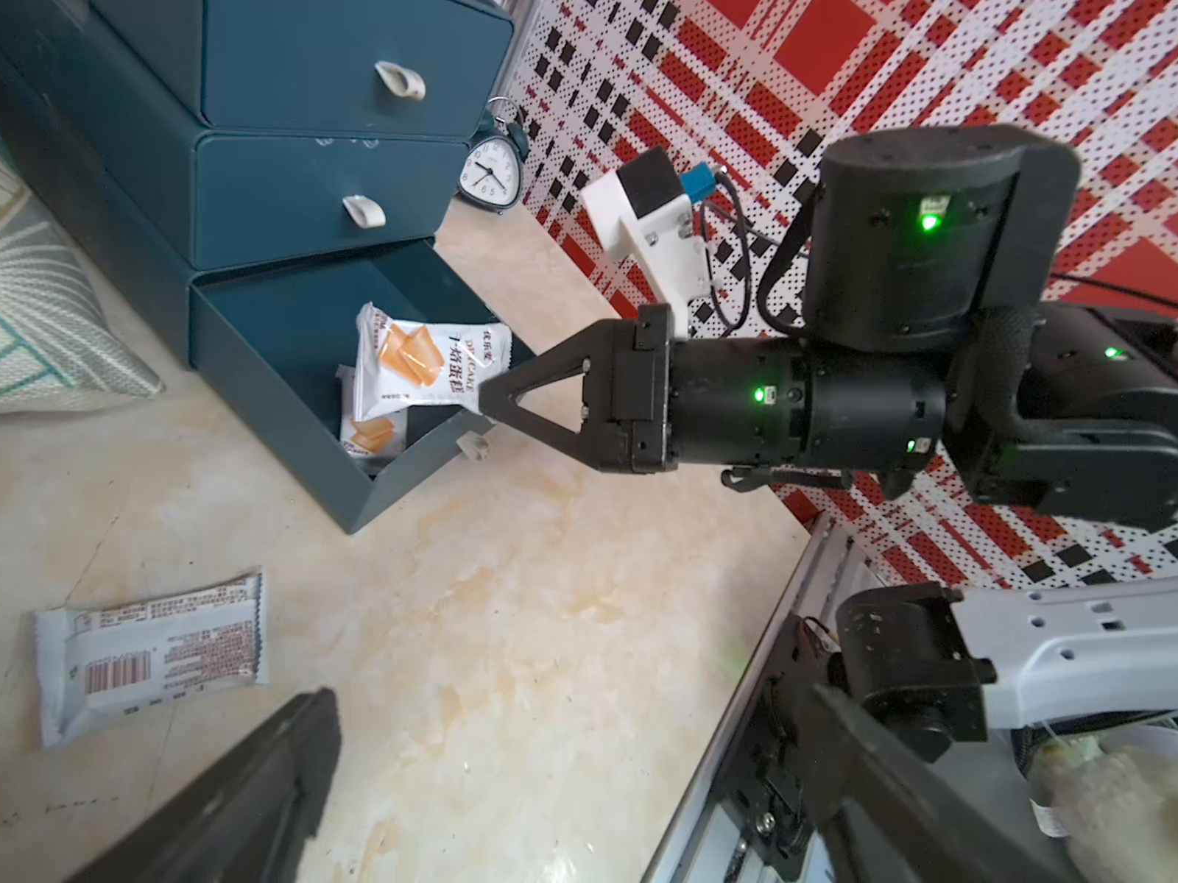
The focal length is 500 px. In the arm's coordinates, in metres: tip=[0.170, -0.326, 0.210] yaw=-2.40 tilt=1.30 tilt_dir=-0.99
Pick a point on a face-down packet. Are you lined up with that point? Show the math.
Face-down packet: at (155, 658)
Going straight down, the gripper lands at: (335, 861)
Gap right in the image ≈ -0.097 m
Gap up in the image ≈ 0.057 m
Image right, in the arm's axes = (cos(yaw), sin(yaw)) = (cos(-2.40), sin(-2.40)) = (-0.737, -0.675)
Image up, in the arm's axes = (-sin(yaw), cos(yaw)) = (0.675, -0.737)
Move = gap right × image right + gap up × image up = -0.097 × (-0.737, -0.675) + 0.057 × (0.675, -0.737) = (0.110, 0.023) m
Target = tip + move = (0.170, -0.326) + (0.110, 0.023) = (0.280, -0.303) m
Distance to move = √(0.110² + 0.023²) = 0.112 m
Lined up (within 0.02 m)? 0.112 ≥ 0.02, so no
